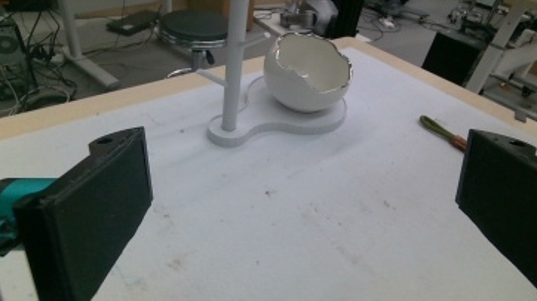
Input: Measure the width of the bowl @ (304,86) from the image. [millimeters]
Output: Around 134 millimeters
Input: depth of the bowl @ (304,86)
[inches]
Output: Around 17.6 inches
